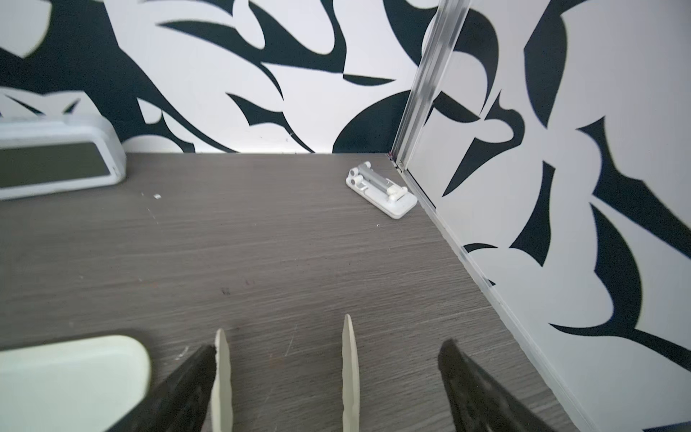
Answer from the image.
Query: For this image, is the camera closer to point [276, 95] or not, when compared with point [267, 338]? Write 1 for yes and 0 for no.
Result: 0
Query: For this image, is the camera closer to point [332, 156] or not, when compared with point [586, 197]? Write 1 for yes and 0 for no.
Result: 0
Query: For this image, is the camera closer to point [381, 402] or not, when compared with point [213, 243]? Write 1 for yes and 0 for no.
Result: 1
